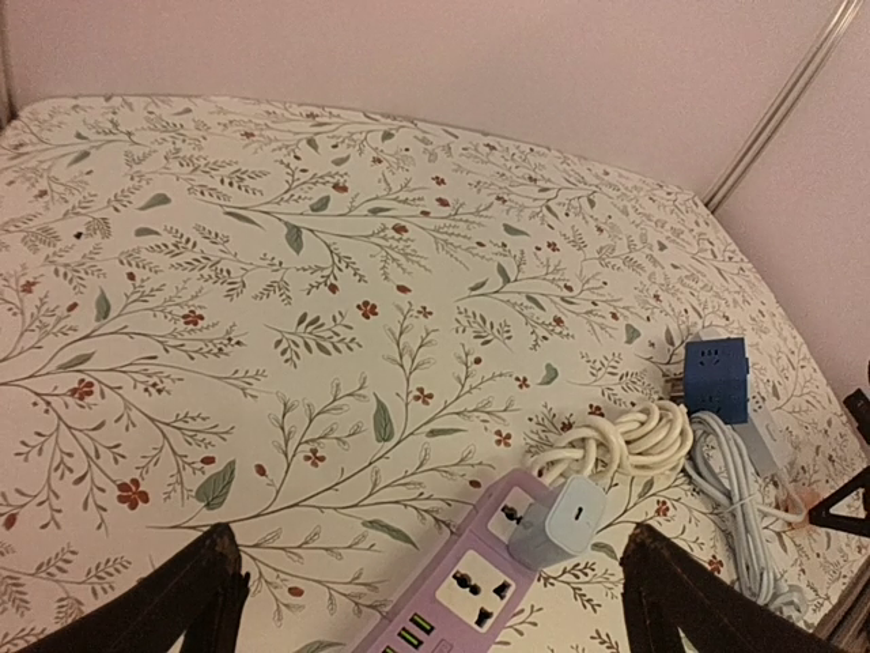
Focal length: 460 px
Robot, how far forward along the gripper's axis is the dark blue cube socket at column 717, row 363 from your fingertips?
0.242 metres
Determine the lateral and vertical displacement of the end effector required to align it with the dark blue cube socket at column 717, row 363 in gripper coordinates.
Right: 0.248 metres and down: 0.096 metres
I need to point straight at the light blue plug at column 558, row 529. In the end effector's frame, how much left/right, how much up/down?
Right: 0.060 metres and down: 0.088 metres
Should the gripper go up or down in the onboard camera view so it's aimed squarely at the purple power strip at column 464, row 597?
Down
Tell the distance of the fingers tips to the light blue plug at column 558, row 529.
0.132 metres
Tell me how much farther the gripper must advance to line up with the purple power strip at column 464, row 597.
0.065 metres
